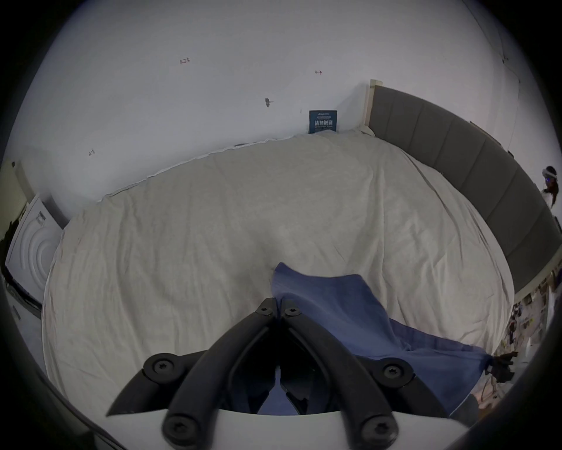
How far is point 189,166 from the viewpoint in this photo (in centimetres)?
61.6

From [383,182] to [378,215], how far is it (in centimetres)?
16.1

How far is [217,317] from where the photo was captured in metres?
0.247

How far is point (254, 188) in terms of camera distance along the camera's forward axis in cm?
47.0

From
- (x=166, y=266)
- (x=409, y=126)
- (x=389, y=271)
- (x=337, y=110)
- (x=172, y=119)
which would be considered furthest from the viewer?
(x=337, y=110)

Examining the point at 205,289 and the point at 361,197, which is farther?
the point at 361,197

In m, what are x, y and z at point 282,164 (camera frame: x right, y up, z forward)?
(0.005, 0.214, 0.553)

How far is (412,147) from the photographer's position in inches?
21.45

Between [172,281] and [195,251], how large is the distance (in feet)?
0.277

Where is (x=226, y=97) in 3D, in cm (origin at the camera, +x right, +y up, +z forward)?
(-24.9, 58.4, 58.5)

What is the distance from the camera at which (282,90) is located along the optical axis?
63.1 centimetres

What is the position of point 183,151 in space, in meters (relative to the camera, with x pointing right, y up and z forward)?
(-0.492, 0.378, 0.695)

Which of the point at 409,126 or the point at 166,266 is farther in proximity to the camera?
the point at 409,126

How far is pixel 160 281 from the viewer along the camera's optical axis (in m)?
0.284

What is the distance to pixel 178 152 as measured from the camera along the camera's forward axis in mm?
687

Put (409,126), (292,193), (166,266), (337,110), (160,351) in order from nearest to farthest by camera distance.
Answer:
1. (160,351)
2. (166,266)
3. (292,193)
4. (409,126)
5. (337,110)

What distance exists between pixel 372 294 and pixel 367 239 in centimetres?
12.4

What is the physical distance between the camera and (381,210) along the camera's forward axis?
1.261 ft

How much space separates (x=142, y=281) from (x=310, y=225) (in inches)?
16.14

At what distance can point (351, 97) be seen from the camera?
714 mm

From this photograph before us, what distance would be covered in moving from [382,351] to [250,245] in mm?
318

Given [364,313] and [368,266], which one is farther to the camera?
[368,266]

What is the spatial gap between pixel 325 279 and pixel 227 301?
17.9 centimetres
